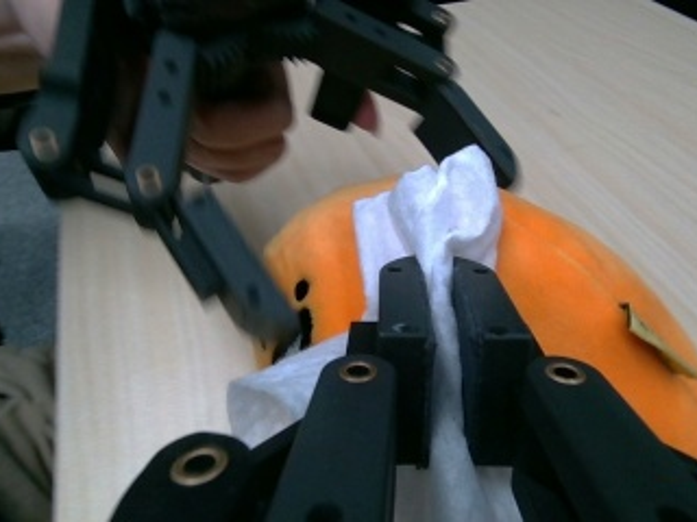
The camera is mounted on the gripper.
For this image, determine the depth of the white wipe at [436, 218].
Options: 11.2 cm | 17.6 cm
11.2 cm
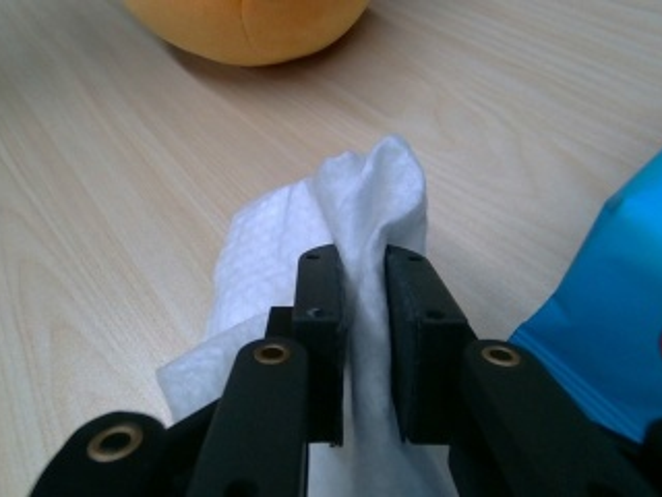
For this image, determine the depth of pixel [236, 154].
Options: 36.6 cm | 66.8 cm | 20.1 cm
20.1 cm
